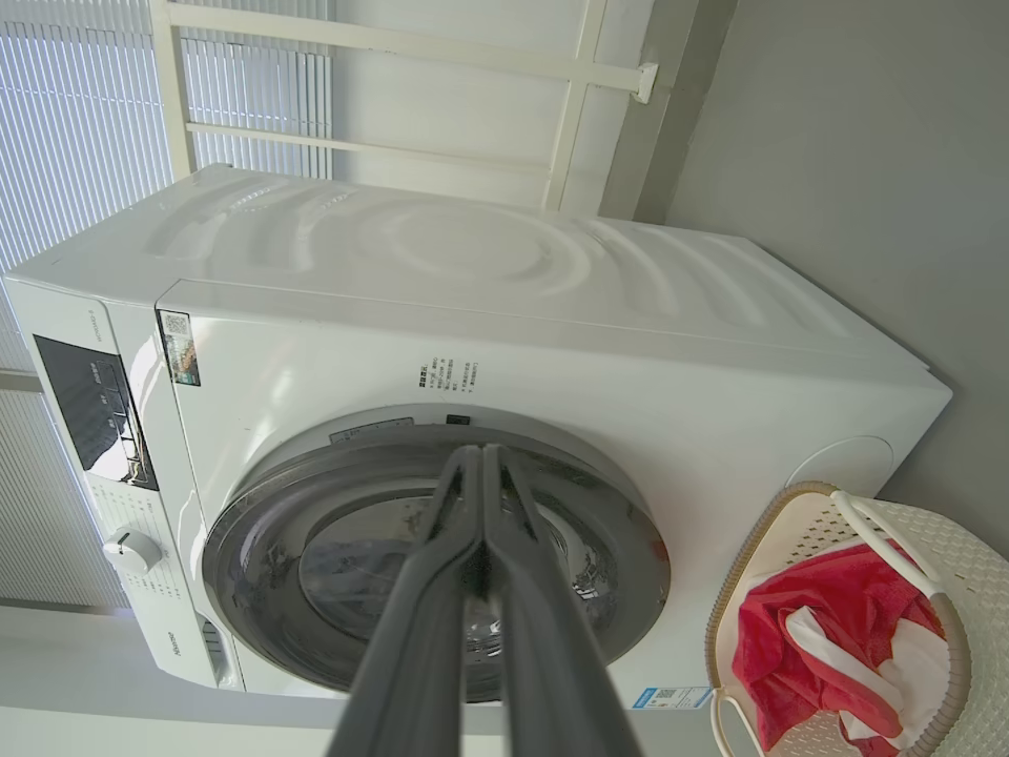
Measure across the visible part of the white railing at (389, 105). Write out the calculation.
Real span ≈ 83.3 cm
Edge pixels: (164, 105), (582, 105)
Apparent span = 582 - 164 = 418 px
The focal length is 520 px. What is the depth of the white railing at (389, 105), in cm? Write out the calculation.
Depth = focal length × real span / apparent span = 520 × 83.3 / 418 = 103.6 cm
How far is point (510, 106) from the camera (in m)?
1.118
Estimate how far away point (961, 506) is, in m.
0.429
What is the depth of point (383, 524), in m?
0.516
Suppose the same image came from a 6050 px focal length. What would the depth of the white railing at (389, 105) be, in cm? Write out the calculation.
Depth = focal length × real span / apparent span = 6050 × 83.3 / 418 = 1205.7 cm
